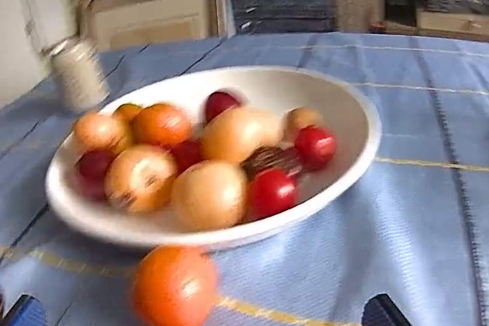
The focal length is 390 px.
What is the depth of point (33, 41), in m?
1.41
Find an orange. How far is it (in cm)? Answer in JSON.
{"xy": [176, 281], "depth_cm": 17.2}
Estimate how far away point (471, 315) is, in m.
0.16
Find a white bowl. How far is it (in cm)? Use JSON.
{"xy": [277, 90], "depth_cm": 36.7}
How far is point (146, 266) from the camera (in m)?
0.18
